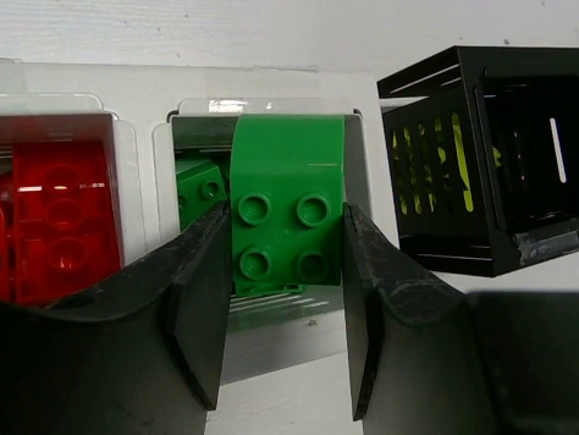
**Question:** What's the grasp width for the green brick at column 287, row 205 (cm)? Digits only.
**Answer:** 3.2

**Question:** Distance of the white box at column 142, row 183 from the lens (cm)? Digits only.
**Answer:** 15.0

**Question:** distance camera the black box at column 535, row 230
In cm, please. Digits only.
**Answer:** 22.7

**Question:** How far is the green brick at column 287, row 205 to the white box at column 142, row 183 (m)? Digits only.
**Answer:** 0.048

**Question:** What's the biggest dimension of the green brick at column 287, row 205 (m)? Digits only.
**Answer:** 0.051

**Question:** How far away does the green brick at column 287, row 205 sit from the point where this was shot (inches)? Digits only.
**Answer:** 5.4

